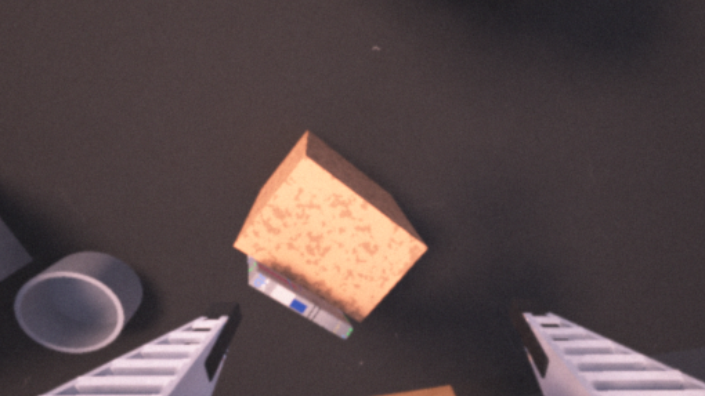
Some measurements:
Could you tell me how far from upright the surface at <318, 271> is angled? 90°
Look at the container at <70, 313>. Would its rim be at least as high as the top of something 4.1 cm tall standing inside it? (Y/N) N
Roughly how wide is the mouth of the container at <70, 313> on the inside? 4.5 cm
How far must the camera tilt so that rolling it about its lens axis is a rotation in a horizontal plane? 19°
